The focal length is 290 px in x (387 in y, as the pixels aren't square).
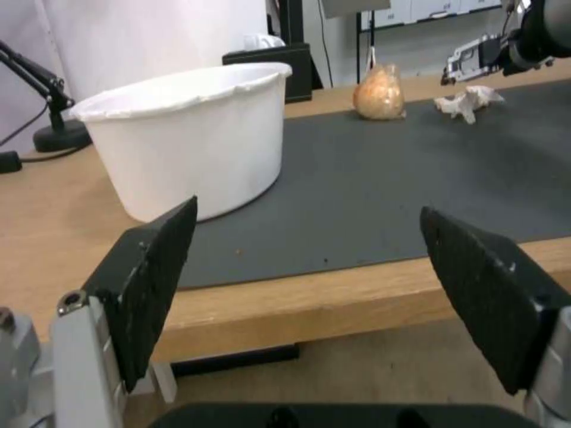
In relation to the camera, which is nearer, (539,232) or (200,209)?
(539,232)

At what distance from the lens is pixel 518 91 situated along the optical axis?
51.4 centimetres

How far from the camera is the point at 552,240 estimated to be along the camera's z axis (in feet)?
0.673

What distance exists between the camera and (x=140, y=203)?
0.279 m

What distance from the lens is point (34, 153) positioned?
58.8cm

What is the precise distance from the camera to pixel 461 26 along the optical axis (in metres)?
2.821

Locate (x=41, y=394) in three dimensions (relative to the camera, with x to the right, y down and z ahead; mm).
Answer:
(-60, 33, 70)

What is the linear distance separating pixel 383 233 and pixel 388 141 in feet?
0.629

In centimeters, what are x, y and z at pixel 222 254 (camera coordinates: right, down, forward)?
(-5.2, 2.4, 24.3)

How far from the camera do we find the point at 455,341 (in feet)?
3.685

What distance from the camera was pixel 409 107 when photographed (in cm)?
51.0

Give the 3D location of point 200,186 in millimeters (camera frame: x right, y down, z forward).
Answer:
(-78, -20, 266)

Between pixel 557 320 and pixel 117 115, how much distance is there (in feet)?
0.873

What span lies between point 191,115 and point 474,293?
8.45 inches

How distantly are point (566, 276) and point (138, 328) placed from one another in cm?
25.2

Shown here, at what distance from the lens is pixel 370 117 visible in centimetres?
48.1

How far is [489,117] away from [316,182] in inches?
11.36

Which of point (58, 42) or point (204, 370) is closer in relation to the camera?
point (58, 42)

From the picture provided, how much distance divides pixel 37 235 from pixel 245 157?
0.240m

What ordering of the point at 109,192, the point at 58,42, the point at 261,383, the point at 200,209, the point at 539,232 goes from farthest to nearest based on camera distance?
the point at 261,383, the point at 58,42, the point at 109,192, the point at 200,209, the point at 539,232

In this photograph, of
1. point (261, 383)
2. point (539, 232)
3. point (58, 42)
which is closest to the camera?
point (539, 232)

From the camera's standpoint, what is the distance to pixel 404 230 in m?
0.237

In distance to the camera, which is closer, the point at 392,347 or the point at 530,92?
the point at 530,92
